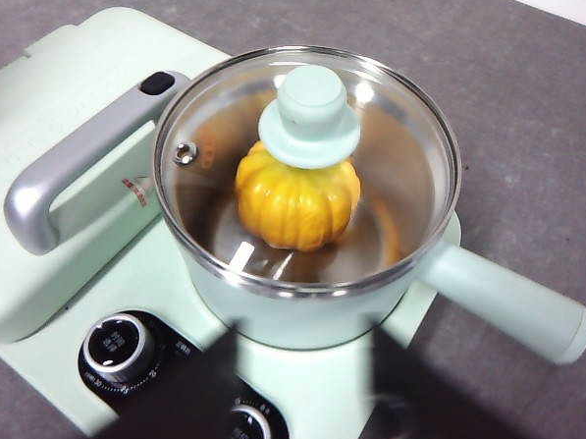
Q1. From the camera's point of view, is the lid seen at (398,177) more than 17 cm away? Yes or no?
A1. yes

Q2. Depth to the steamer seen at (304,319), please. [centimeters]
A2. Close to 22 cm.

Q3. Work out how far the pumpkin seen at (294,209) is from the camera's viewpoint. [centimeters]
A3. Estimated at 26 cm.

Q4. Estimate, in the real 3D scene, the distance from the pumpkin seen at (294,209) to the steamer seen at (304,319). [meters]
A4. Best guess: 0.07 m.

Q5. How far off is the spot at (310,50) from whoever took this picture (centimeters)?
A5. Looks like 26 cm.

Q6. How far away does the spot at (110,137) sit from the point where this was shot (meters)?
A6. The spot at (110,137) sits about 0.26 m away.

